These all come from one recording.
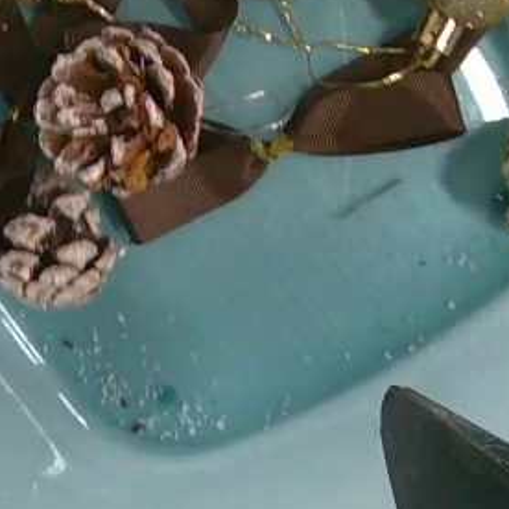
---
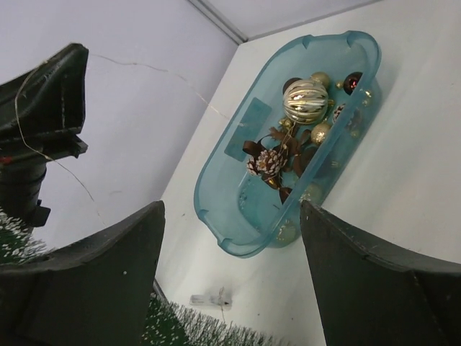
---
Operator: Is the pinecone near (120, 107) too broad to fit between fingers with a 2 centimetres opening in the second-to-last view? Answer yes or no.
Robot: yes
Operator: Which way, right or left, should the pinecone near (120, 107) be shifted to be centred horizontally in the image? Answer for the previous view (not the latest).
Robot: right
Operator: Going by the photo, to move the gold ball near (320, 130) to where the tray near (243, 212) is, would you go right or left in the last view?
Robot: left
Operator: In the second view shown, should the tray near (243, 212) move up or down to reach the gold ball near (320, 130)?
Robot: up
